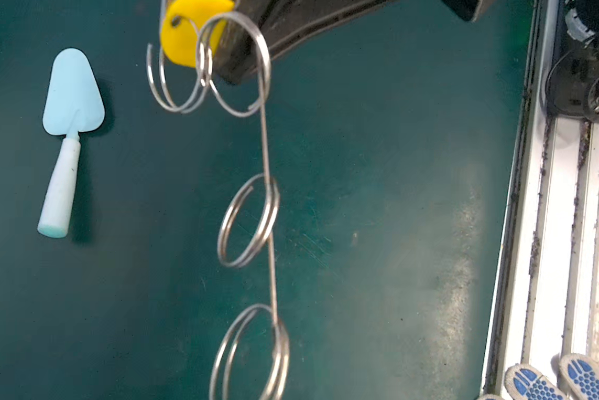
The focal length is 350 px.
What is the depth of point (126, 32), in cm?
41.3
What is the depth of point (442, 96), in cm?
34.9
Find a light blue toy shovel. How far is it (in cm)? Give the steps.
Pixel: (75, 109)
Edge pixels: (50, 237), (85, 55)
Span in the image = sqrt((85 - 50)**2 + (237 - 55)**2) = 185 px
Physical span ~ 19.0 cm
Distance from the camera = focal length * physical span / span in the image = 350 * 19.0 / 185 = 35.9 cm
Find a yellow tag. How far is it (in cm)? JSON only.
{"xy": [200, 2], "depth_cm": 10.7}
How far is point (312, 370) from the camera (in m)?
0.312
